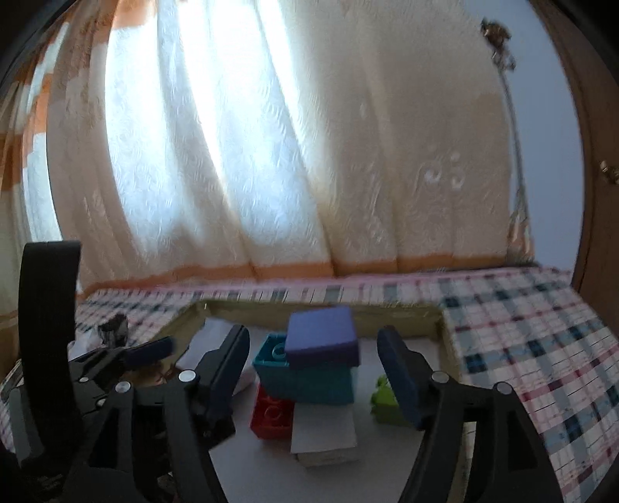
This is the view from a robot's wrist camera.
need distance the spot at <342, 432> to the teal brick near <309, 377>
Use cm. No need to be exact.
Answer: I get 4 cm.
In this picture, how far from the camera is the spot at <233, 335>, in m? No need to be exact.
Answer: Maybe 0.10 m.
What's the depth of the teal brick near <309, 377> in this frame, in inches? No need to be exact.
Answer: That's 5 in.
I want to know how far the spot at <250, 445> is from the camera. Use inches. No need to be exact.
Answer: Around 6 in.
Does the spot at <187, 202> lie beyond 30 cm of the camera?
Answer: yes
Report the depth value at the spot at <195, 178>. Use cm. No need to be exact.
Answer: Roughly 34 cm.
